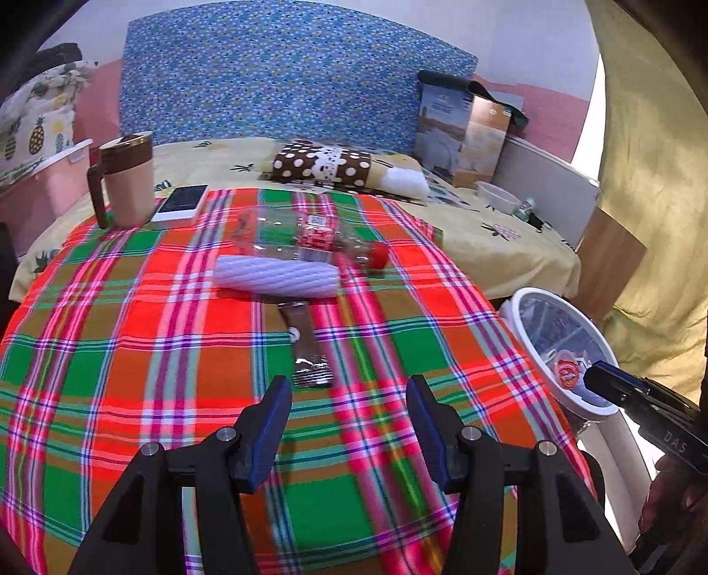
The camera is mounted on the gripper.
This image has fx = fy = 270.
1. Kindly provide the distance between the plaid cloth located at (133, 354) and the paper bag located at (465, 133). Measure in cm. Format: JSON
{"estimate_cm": 133.6}
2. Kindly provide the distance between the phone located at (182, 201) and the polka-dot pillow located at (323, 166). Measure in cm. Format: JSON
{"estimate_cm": 46.7}
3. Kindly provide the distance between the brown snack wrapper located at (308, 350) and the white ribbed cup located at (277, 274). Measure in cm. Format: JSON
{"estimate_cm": 7.2}
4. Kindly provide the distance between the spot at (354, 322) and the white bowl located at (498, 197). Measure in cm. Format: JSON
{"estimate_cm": 110.9}
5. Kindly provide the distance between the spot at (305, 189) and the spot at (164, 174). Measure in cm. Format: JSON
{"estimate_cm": 50.8}
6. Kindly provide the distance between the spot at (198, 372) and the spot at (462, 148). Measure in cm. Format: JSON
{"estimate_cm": 131.2}
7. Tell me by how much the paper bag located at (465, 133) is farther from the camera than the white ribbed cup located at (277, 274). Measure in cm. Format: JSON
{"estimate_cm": 73.0}
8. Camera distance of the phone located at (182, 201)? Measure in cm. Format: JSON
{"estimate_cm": 33.8}
